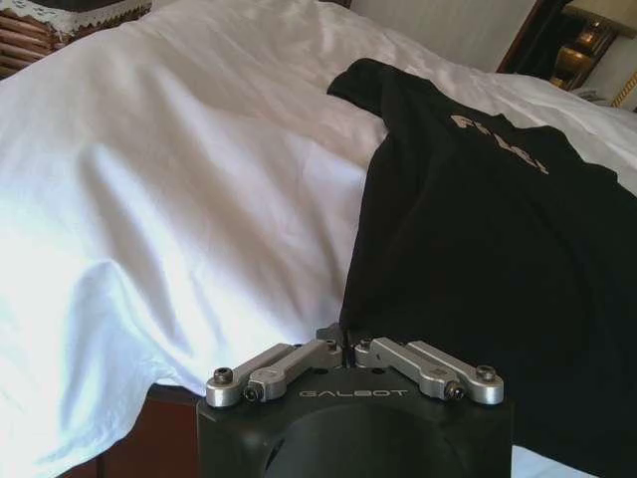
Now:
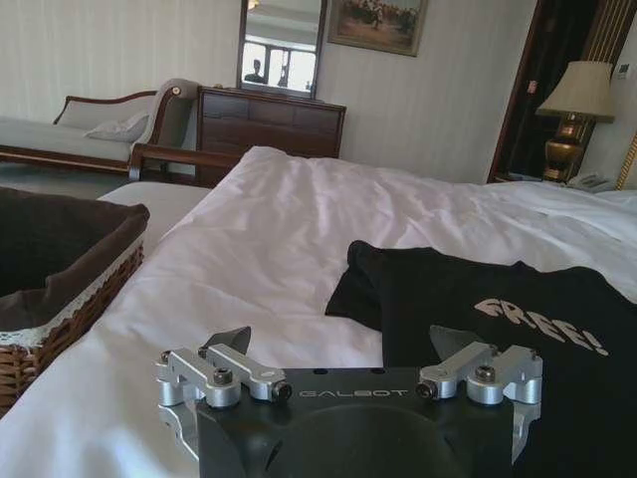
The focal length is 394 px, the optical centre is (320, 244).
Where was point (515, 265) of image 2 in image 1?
[496, 116]
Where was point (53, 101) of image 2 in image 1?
out of view
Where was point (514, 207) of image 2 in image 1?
[508, 93]
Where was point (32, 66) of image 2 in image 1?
out of view
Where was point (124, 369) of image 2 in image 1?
[159, 49]
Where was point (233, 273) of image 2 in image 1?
[244, 39]
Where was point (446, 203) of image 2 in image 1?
[446, 68]
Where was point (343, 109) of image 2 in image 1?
out of view
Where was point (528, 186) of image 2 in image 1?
[527, 80]
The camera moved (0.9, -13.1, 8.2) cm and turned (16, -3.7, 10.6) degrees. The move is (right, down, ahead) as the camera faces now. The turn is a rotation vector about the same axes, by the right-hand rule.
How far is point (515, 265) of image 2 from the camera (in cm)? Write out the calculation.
Match in image 1: (496, 116)
Lens distortion: small
With the camera's turn undone = (496, 116) rotated by (-16, 3.7, -10.6) degrees = (500, 197)
Disparity in y = 197 - 265 = -68 px
Pixels from centre = 197 - 244 = -47 px
Depth = (focal length * move down - pixels from centre * move ahead) / disparity = (394 * (-13.1) - (-47) * 8.2) / (-68) = (-5161.4 - (-385.4)) / (-68) = -4776 / (-68) = 70.2 cm
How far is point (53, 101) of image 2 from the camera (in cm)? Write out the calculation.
Match in image 1: out of view, so can't triangulate
Depth: about 321.2 cm
